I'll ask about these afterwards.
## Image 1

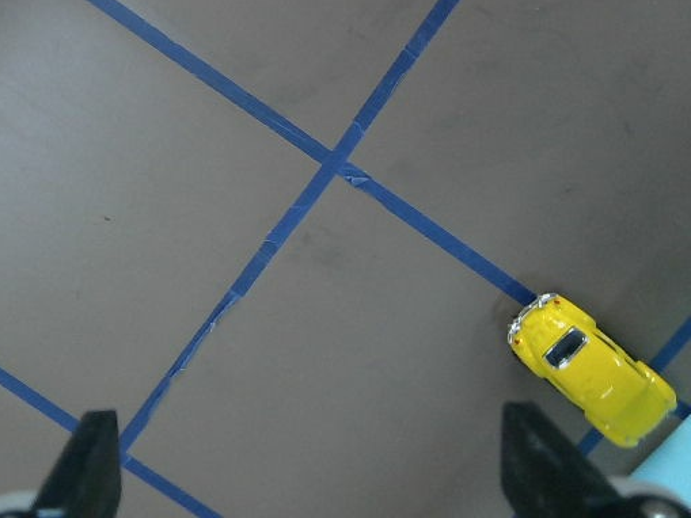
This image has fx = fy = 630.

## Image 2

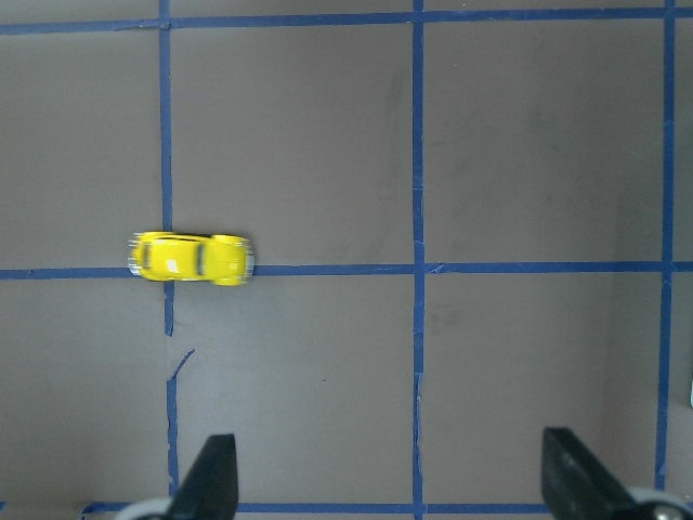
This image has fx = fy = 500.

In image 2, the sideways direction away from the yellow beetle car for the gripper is right.
